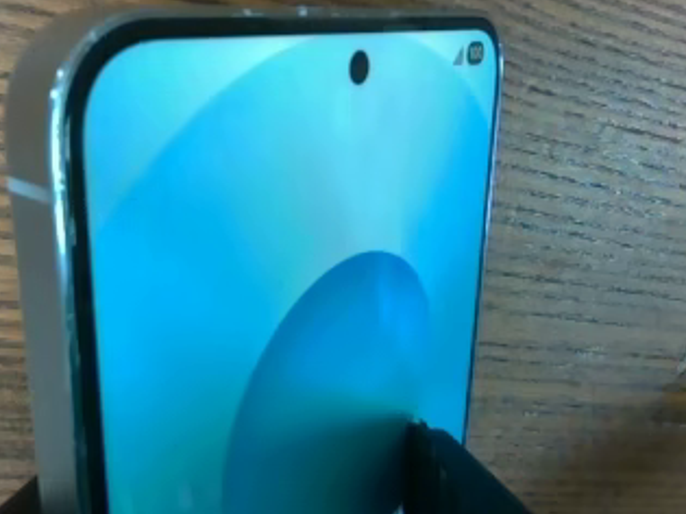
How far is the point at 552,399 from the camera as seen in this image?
0.430 ft

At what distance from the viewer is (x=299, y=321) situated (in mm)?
76

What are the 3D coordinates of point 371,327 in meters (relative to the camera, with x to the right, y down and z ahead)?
(0.003, 0.008, 0.086)

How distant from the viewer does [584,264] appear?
12.4cm

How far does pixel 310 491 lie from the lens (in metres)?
0.084

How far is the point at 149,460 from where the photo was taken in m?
0.065

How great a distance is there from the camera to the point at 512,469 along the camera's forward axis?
133 mm

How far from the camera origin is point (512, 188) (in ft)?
0.373

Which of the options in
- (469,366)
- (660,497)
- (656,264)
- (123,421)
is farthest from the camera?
(660,497)

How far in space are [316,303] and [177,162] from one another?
0.025 m

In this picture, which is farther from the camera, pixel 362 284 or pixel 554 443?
pixel 554 443

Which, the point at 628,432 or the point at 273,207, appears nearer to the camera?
the point at 273,207

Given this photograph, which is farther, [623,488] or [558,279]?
[623,488]

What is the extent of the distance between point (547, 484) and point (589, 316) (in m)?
0.034

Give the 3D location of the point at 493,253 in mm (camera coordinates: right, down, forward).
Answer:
(24, -1, 116)

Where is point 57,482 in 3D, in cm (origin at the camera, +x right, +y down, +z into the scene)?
(-2.6, 2.0, 6.3)

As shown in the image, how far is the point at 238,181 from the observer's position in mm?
65

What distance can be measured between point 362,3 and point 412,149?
2.6cm

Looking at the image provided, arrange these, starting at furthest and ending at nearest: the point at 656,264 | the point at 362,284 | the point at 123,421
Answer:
the point at 656,264, the point at 362,284, the point at 123,421

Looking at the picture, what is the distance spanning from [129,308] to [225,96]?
2.0cm

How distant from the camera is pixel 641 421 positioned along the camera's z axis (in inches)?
5.55

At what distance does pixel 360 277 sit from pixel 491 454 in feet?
0.205

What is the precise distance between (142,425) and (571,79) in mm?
84
